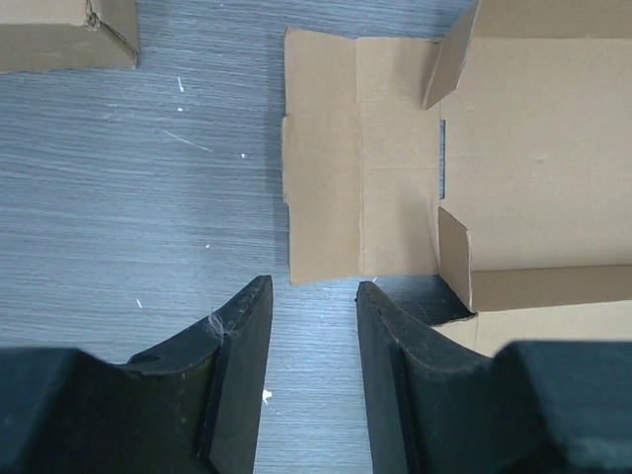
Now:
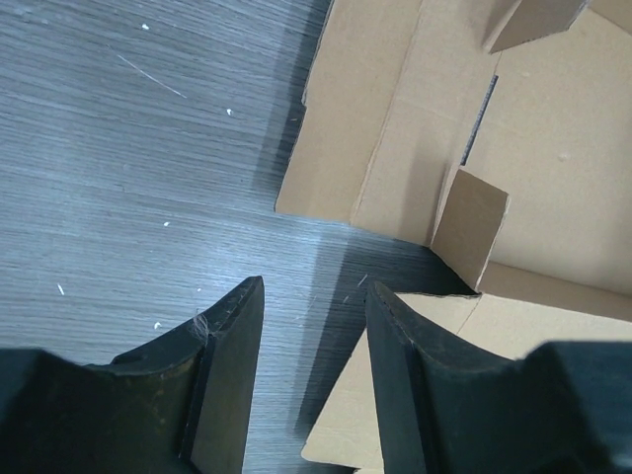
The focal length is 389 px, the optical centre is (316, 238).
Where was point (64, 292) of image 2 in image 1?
[141, 305]
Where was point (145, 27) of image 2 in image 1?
[180, 109]
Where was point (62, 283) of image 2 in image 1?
[139, 299]
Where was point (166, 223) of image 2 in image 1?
[207, 245]
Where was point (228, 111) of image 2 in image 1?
[242, 155]
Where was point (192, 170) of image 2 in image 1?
[221, 203]
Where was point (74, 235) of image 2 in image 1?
[145, 261]
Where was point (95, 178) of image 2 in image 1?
[156, 217]
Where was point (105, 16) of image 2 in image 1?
[154, 108]
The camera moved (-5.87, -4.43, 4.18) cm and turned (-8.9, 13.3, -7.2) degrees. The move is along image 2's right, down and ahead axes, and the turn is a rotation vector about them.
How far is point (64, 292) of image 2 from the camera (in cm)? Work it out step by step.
Match in image 1: (141, 305)
Lens distortion: small
With the camera's turn undone = (141, 305) rotated by (8.9, -13.3, 7.2) degrees = (16, 218)
Disparity in y = 218 - 292 = -74 px
Pixels from centre = 218 - 238 = -20 px
Depth = (focal length · move down - pixels from centre · move ahead) / disparity = (389 · (-4.43) - (-20) · 4.18) / (-74) = (-1723.27 - (-83.6)) / (-74) = -1639.67 / (-74) = 22.2 cm
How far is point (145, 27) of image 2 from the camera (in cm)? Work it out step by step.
Match in image 1: (180, 109)
Lens distortion: small
With the camera's turn undone = (180, 109) rotated by (8.9, -13.3, 7.2) degrees = (78, -10)
Disparity in x = 78 - 145 = -67 px
Pixels from centre = 78 - 316 = -238 px
Depth = (focal length · move right - pixels from centre · move ahead) / disparity = (389 · (-5.87) - (-238) · 4.18) / (-67) = (-2283.43 - (-994.84)) / (-67) = -1288.59 / (-67) = 19.2 cm
